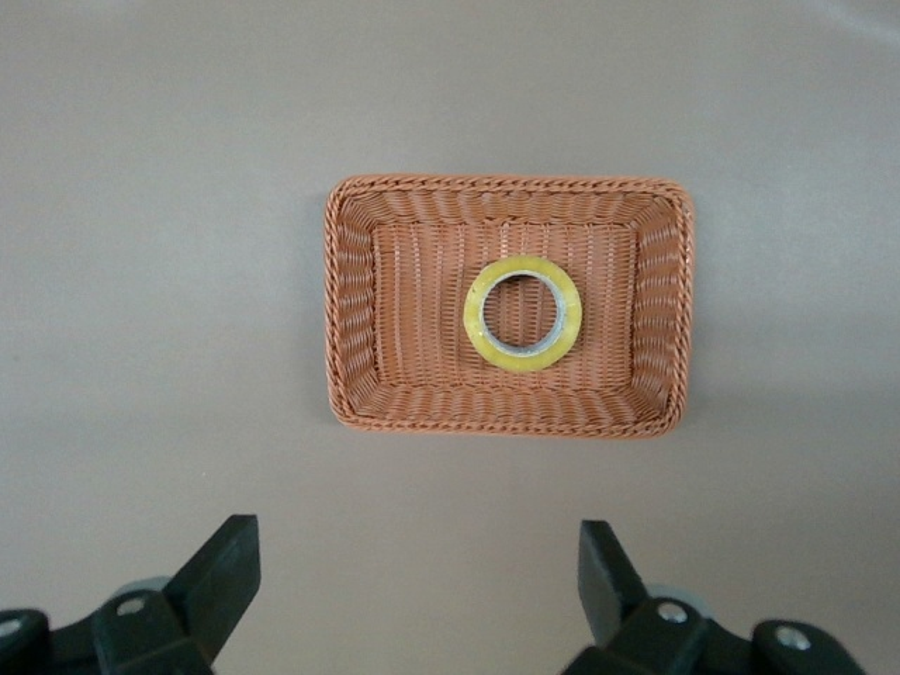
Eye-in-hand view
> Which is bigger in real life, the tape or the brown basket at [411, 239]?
the brown basket
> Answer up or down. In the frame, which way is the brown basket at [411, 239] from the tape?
up
